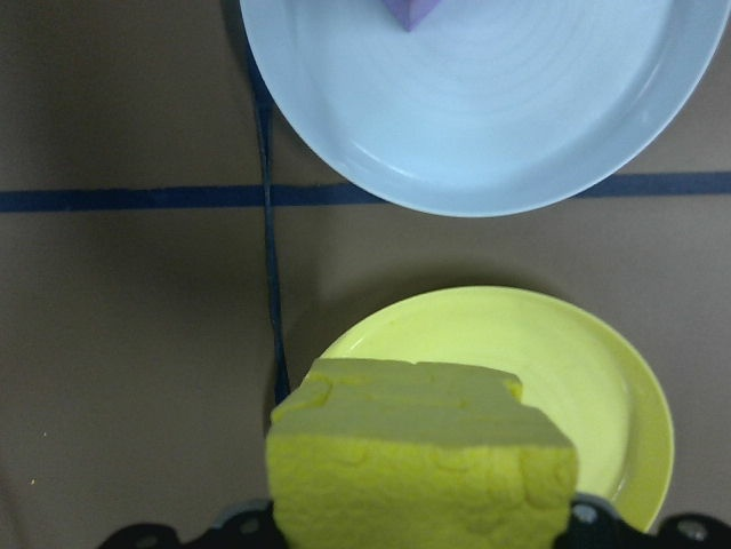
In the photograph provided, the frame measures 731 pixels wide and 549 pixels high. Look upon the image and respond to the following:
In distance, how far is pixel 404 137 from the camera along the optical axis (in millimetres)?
232

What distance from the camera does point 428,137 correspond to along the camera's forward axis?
0.762ft

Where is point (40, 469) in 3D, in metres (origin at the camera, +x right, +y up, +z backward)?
(-0.186, -0.110, -0.296)

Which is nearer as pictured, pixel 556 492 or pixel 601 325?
pixel 556 492

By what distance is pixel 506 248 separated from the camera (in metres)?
0.250

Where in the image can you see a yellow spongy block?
[423, 459]

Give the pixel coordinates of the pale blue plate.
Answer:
(479, 113)

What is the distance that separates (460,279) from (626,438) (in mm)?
121

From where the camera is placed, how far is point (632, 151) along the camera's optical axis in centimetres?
21.8

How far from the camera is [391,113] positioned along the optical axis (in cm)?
23.0

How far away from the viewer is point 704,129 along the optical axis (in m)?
0.233

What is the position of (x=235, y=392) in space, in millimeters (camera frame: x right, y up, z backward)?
(-71, -63, -278)

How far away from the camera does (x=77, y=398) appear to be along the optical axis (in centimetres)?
28.3

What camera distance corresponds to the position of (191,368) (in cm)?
27.5

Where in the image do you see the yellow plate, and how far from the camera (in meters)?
(570, 379), 0.263 meters

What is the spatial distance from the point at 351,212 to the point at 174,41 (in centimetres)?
10.8

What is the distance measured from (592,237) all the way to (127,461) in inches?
10.67

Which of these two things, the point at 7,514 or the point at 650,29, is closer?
the point at 650,29

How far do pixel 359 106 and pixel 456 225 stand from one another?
2.75 inches

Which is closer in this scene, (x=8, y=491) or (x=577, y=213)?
(x=577, y=213)
